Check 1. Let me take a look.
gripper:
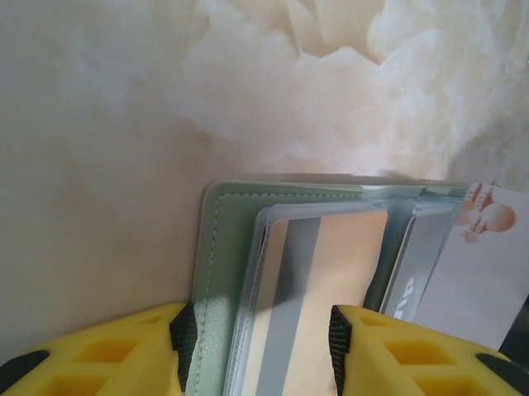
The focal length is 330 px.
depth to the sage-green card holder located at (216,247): 0.087 metres.
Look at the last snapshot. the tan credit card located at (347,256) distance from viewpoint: 0.110 metres.
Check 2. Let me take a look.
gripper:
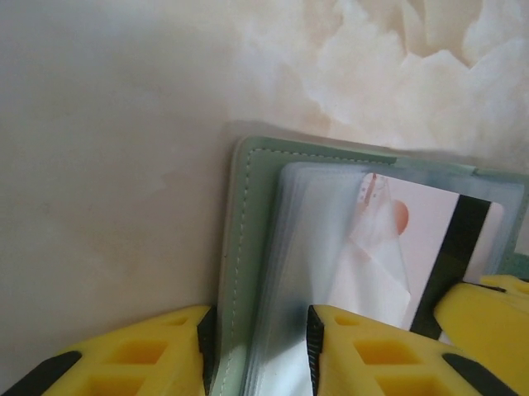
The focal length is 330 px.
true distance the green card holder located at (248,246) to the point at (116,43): 0.055 metres.
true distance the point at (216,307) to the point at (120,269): 0.030 metres.
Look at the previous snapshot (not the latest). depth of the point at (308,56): 0.090 metres.
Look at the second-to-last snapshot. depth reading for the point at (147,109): 0.071 metres.
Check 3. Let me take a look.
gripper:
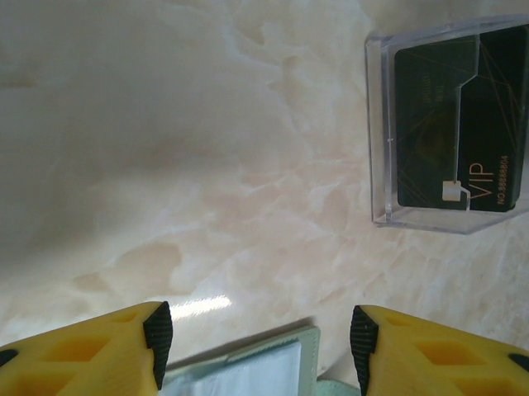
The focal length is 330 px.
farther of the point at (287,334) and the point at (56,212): The point at (287,334).
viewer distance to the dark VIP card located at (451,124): 0.160 metres.
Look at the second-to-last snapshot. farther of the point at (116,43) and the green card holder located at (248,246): The green card holder located at (248,246).
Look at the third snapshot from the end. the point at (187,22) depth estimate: 0.070 metres.
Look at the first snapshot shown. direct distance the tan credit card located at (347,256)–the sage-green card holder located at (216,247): 0.047 metres.
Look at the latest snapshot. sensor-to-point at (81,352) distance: 0.072 metres.
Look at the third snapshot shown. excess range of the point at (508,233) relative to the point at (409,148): 0.137 metres.
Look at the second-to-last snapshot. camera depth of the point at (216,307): 0.091 metres.
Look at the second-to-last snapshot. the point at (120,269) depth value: 0.075 metres.
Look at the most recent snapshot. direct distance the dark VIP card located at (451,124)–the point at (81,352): 0.177 metres.
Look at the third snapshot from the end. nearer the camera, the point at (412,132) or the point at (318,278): The point at (318,278).
